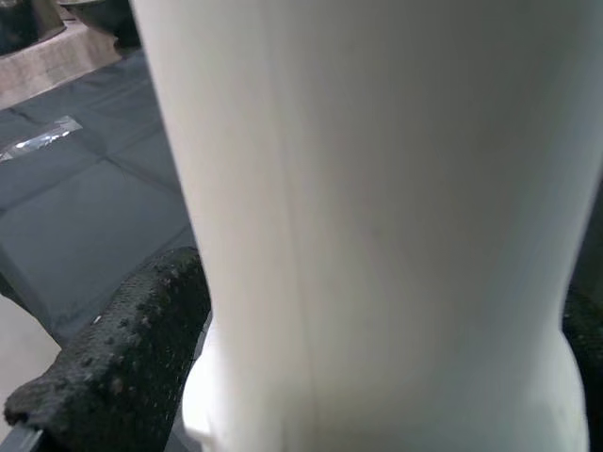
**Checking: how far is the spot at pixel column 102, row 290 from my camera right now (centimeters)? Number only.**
28.0

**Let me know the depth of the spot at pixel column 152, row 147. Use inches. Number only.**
16.7

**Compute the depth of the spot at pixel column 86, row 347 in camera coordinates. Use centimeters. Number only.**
5.7

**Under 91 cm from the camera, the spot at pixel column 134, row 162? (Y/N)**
Y.

